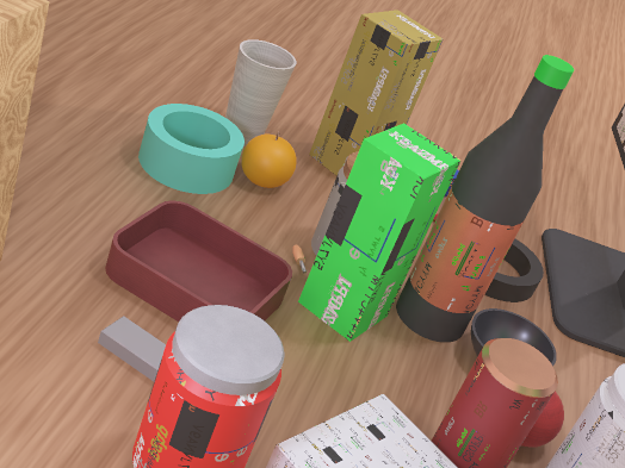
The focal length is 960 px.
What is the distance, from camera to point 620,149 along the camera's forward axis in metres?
1.271

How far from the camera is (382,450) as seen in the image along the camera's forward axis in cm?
75.8

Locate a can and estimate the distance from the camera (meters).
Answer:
(495,410), 0.759 meters

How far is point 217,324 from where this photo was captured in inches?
26.62

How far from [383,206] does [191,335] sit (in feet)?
0.846

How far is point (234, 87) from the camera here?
44.29 inches

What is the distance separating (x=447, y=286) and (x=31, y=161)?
0.444 metres

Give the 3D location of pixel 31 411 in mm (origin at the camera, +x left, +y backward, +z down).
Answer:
(212, -734, 134)

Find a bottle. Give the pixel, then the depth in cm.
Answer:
(482, 214), 88.1 cm

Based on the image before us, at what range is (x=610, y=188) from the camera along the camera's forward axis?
1.398 m

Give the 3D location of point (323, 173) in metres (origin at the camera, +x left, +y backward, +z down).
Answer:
(-0.014, -1.166, -0.074)

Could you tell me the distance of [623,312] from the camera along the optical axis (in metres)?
1.106

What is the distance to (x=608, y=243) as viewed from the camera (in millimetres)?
1257

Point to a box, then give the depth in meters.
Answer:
(375,83), 1.098 meters

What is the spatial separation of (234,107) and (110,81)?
0.167 metres

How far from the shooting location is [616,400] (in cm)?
75.6
